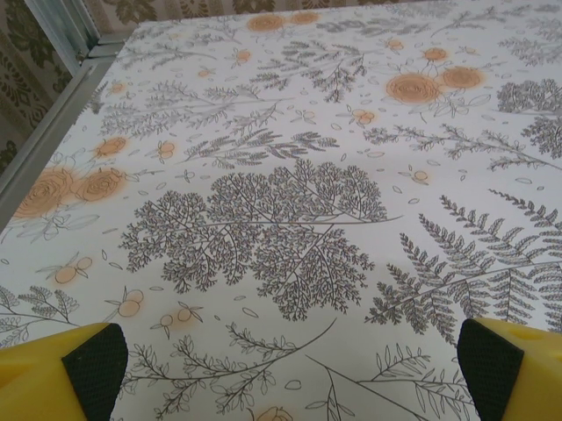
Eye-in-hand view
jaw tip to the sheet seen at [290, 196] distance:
12.5 centimeters.
